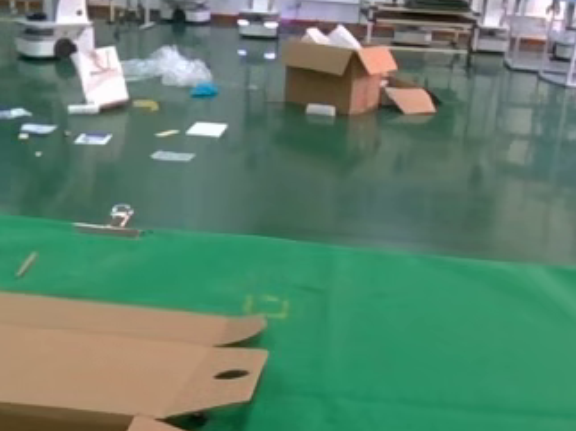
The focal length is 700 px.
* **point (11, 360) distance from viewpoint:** 19.1 inches
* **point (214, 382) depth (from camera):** 17.9 inches
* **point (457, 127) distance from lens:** 157.3 inches
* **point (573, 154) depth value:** 144.3 inches
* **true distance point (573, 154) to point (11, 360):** 142.9 inches
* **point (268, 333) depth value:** 23.0 inches
